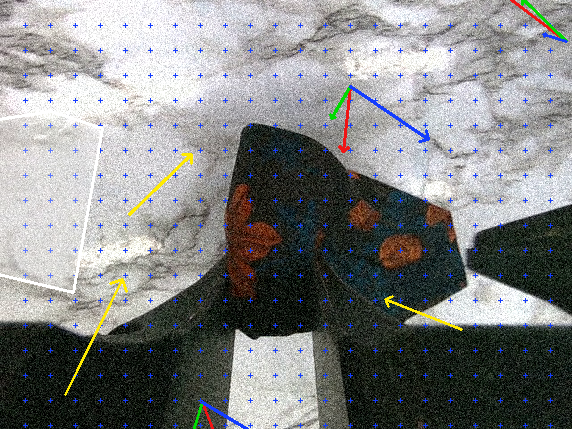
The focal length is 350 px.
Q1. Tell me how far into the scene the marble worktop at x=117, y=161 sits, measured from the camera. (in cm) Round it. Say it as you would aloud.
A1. Sixteen centimetres.

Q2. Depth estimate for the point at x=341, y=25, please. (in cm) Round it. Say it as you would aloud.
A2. Seventeen centimetres.

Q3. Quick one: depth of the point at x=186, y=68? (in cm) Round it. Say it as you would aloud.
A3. Sixteen centimetres.

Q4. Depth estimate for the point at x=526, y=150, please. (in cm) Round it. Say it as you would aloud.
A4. Twenty-one centimetres.

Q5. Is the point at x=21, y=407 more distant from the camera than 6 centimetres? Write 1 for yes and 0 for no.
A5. 0

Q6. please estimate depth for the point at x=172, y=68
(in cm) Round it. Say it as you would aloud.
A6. Sixteen centimetres.

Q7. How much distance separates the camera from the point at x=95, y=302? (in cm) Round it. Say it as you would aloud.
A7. Eighteen centimetres.

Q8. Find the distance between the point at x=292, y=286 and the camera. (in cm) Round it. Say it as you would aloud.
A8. Twelve centimetres.

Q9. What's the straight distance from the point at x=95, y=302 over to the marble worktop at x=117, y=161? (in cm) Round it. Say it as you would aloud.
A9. Seven centimetres.

